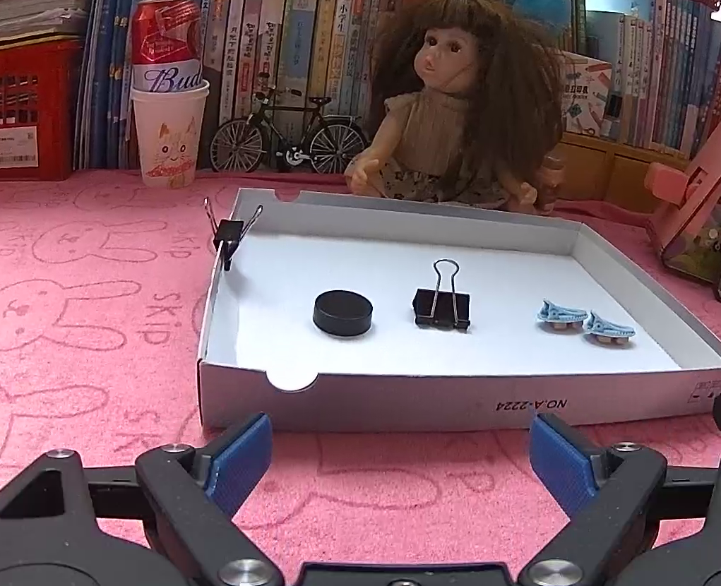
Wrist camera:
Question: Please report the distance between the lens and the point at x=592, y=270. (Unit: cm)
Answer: 42.7cm

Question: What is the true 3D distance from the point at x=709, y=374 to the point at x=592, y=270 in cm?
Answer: 19.0cm

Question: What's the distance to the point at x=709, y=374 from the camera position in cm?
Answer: 24.9cm

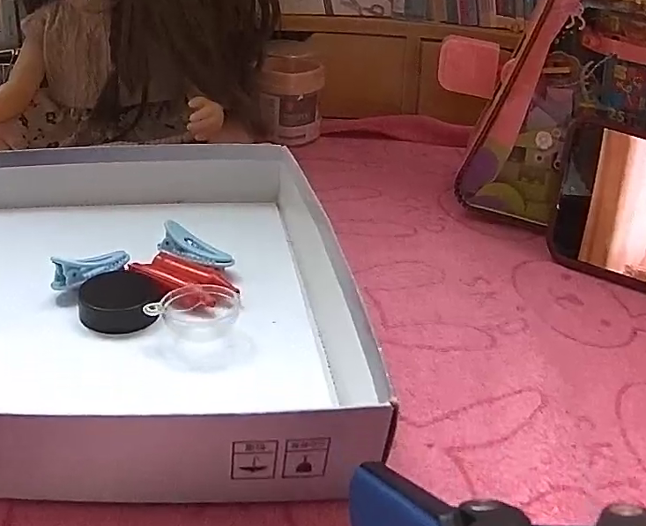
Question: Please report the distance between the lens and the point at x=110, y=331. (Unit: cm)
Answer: 24.8cm

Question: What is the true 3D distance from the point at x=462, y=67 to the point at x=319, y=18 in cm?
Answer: 15.1cm

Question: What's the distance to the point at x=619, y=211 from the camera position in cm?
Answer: 33.3cm

